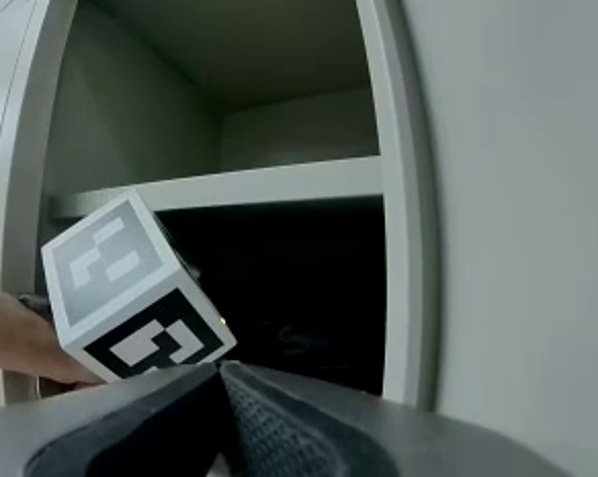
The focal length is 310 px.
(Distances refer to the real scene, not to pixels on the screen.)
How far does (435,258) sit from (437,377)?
4.0 centimetres

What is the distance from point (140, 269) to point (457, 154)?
0.133 meters

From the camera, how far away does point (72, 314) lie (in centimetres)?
11.3

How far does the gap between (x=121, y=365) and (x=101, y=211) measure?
0.271 ft

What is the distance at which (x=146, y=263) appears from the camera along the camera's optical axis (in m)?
0.126

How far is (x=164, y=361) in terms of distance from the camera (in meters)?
0.141

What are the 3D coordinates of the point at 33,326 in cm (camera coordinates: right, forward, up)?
(-15.7, 14.2, -5.9)

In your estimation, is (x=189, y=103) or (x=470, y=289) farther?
(x=189, y=103)

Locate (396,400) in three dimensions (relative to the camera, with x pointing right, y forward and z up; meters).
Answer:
(0.034, 0.099, -0.053)

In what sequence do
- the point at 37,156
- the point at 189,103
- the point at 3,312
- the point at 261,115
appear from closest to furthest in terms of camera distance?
the point at 3,312
the point at 37,156
the point at 189,103
the point at 261,115

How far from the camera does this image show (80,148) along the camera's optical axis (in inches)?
9.85

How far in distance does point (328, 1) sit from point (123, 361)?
0.393m

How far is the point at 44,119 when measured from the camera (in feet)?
0.597

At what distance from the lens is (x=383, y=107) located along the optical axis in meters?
0.105

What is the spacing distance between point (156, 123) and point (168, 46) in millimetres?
112

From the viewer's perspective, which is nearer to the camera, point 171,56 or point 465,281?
point 465,281

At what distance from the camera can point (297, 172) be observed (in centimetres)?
16.9

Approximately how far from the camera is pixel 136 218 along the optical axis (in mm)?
140

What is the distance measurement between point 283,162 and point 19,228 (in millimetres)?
438

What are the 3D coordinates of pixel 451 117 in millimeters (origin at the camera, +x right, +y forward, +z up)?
(55, 104, 41)

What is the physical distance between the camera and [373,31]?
10.7 centimetres

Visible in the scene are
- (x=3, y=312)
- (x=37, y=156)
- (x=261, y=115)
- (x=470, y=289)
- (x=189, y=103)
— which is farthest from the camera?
(x=261, y=115)

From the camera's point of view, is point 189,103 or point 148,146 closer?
point 148,146
